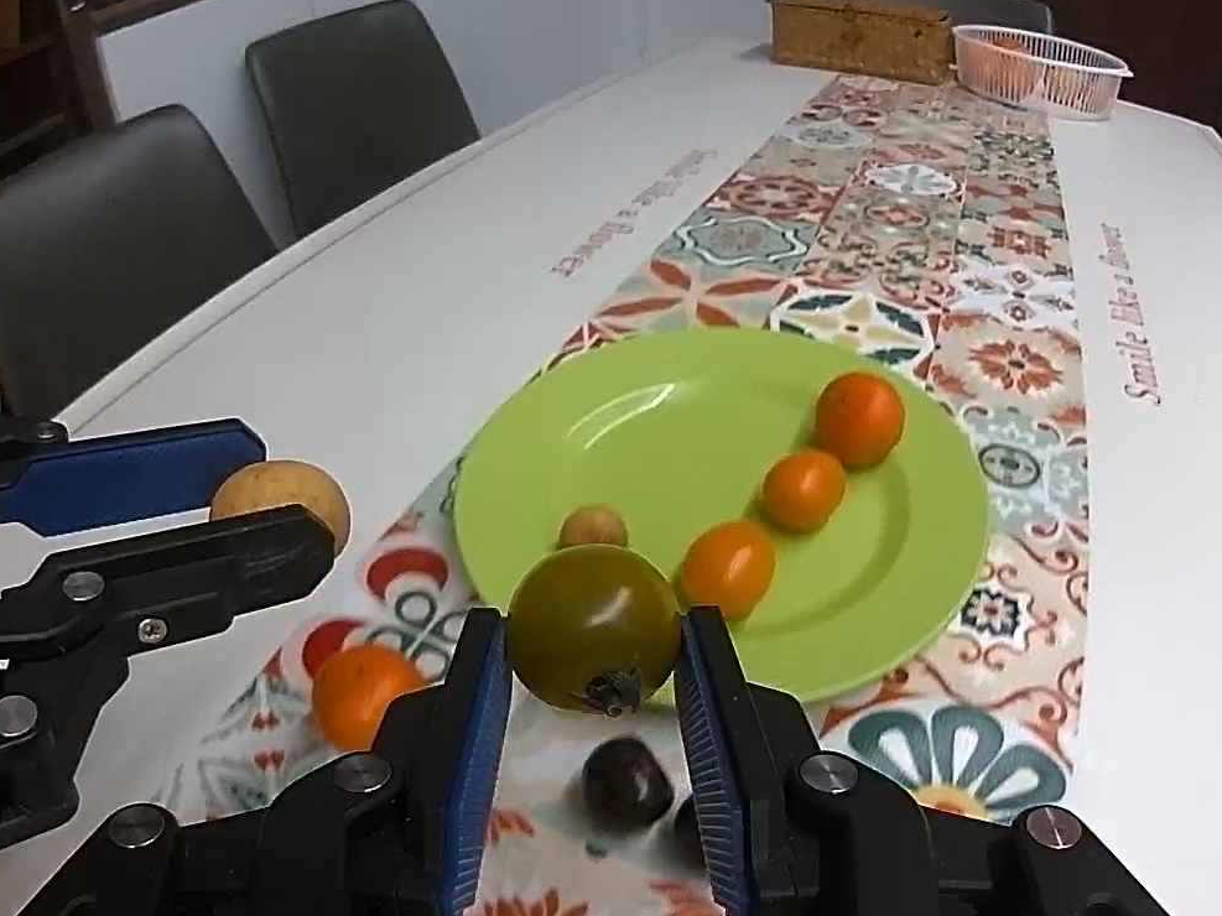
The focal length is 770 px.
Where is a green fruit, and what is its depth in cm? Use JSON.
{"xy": [592, 624], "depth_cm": 10.9}
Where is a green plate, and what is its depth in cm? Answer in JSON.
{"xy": [667, 428], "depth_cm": 35.7}
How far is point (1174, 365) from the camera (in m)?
0.371
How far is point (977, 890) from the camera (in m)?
0.060
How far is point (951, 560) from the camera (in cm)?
26.1
